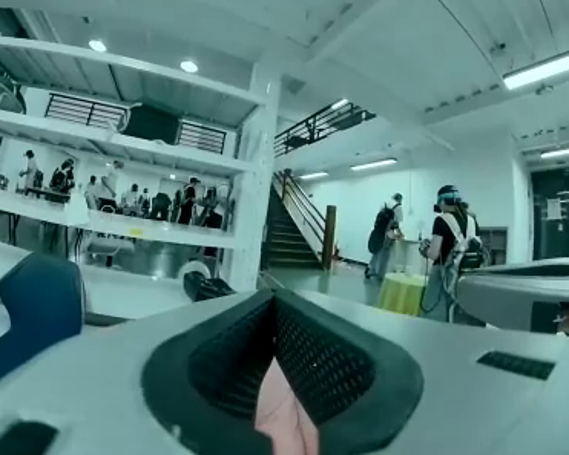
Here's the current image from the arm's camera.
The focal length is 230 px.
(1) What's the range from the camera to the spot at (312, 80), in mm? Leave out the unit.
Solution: 2003
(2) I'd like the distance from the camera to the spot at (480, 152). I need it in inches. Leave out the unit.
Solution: 115
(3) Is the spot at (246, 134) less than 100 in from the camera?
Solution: yes
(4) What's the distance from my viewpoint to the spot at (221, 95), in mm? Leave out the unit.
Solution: 1157
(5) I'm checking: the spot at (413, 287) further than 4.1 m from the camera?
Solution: no
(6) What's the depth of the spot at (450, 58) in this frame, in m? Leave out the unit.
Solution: 1.61
